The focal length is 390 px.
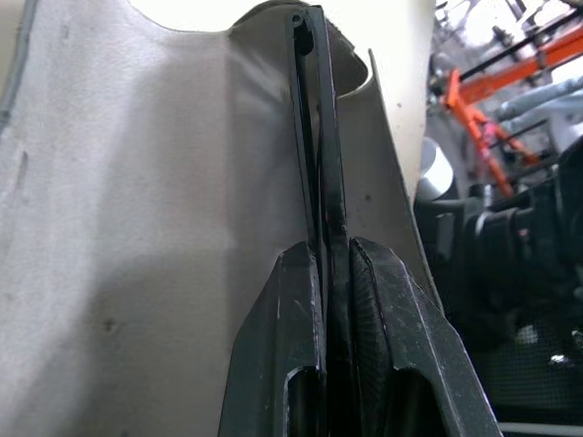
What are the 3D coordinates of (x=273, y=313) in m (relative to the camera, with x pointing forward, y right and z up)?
(0.068, -0.003, -0.017)

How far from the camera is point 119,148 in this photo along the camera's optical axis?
0.093 m

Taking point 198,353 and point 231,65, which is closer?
point 198,353

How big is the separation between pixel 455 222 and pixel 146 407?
1.039 feet

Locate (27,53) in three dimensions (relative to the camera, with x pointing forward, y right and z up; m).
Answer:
(0.082, -0.057, 0.036)

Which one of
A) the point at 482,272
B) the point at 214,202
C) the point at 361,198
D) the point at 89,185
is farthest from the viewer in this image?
the point at 482,272

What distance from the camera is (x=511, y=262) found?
295 millimetres

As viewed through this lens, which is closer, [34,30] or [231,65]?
[34,30]

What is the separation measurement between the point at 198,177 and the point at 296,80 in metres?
0.041

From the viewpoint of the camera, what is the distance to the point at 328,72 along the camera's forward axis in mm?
108

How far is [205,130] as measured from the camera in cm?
11.3

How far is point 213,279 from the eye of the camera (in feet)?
0.327

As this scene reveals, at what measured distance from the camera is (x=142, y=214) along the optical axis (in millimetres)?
92

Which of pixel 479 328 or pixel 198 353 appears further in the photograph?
pixel 479 328

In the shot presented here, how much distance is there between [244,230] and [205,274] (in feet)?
0.054

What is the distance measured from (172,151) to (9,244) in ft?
0.146

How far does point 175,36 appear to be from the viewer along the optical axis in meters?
0.118

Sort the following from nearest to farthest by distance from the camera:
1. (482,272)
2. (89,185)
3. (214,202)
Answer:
(89,185) < (214,202) < (482,272)

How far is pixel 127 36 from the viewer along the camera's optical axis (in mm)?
107

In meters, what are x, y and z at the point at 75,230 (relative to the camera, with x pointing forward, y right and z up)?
(0.083, -0.047, -0.003)

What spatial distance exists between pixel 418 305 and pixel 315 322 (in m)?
0.019

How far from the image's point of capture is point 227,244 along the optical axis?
10.4 centimetres

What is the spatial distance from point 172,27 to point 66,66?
0.040 m
